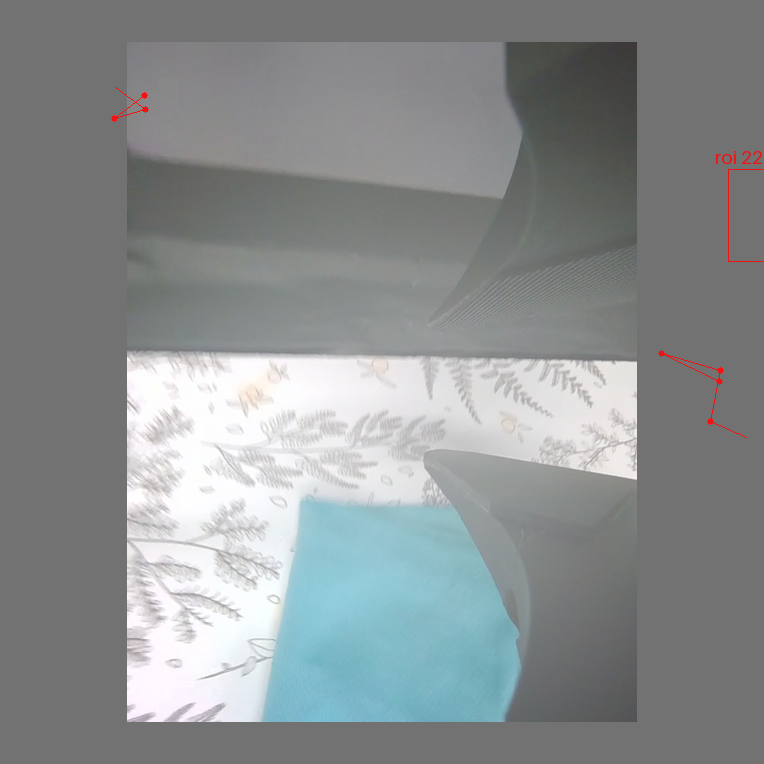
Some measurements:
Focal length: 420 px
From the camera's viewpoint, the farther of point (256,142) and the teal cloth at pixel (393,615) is point (256,142).
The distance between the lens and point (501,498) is 0.090 meters.
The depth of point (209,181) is 0.232 meters.
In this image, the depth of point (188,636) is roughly 0.148 meters.
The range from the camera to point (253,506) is 0.171 meters.
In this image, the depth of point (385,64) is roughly 0.319 meters.
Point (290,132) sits 0.264 meters from the camera.
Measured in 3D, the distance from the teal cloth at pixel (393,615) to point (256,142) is 0.267 meters.
